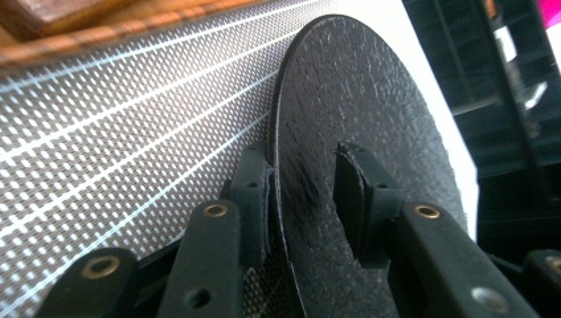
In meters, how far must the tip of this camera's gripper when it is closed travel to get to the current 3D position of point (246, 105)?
0.04

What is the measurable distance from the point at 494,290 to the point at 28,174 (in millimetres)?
93

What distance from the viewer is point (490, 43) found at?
94.5 centimetres

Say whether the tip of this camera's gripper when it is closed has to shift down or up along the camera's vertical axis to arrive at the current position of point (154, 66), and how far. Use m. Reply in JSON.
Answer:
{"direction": "up", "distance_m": 0.035}

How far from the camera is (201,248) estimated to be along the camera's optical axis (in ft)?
0.18

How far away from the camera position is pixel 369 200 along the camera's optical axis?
7.2 centimetres

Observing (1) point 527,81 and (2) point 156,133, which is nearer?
(2) point 156,133

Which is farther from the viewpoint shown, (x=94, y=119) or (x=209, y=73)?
(x=209, y=73)

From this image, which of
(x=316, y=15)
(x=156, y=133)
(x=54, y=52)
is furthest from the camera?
(x=316, y=15)

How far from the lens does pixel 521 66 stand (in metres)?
1.32

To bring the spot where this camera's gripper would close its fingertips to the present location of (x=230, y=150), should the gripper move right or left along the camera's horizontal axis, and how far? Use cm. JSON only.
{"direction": "left", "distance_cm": 2.6}

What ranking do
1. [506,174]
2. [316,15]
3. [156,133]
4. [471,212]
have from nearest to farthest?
[156,133] → [316,15] → [471,212] → [506,174]

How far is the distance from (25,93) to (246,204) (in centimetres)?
5.6

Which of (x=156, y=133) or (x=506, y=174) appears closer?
(x=156, y=133)

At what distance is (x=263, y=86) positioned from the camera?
12.5 cm

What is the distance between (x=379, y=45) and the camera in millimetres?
175

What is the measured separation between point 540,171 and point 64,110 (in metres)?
1.34

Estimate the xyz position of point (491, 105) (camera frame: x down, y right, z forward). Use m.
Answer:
(-0.262, 1.034, 1.393)

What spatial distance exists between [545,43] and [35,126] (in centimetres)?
178.8

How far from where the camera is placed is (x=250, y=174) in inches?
2.95

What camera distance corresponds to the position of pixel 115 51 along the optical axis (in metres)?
0.08

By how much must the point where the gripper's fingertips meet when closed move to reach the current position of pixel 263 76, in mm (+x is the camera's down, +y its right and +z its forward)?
(-43, -16, 15)

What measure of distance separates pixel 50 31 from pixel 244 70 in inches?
2.66

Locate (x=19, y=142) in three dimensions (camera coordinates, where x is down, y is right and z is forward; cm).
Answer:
(-0.4, -5.6, 6.2)

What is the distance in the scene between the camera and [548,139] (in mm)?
1366

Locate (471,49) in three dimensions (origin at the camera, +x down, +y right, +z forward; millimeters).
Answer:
(-576, 1011, 1503)
